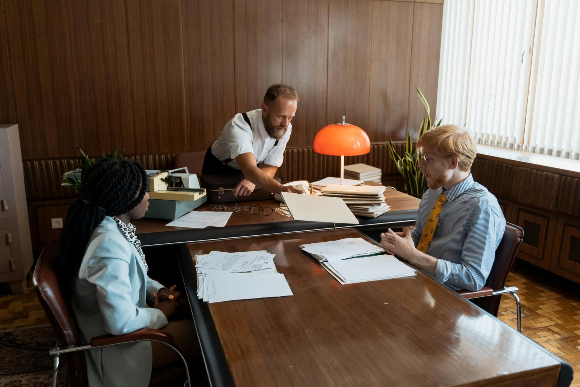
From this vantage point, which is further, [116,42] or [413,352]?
[116,42]

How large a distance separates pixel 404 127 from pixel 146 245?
360 centimetres

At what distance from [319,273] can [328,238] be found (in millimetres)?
453

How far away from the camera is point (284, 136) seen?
3.34 metres

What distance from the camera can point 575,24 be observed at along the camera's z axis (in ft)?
11.6

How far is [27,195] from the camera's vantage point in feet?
12.8

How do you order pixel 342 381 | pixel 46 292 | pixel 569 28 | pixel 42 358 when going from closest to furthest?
1. pixel 342 381
2. pixel 46 292
3. pixel 42 358
4. pixel 569 28

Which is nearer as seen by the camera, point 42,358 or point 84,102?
point 42,358

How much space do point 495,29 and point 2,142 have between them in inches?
170

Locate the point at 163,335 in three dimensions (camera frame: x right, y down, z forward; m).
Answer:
(-0.43, 0.48, 1.54)

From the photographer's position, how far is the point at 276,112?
3.03 meters

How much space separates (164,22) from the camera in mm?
3971

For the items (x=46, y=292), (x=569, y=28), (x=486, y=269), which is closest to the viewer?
(x=46, y=292)

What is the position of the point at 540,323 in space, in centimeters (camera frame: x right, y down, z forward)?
(165, 86, 301)

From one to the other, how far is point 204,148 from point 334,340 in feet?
10.7

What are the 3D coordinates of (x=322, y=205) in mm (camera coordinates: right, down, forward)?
(166, 61, 2312)

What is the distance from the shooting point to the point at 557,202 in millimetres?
3402

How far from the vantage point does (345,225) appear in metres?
2.43

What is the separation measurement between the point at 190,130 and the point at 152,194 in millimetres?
1975

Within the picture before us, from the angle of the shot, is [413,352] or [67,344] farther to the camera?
[67,344]

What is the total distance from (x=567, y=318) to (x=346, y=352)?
2.54m

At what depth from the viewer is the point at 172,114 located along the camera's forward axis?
4.16 metres

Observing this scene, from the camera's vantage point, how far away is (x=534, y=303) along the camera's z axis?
3.32 metres
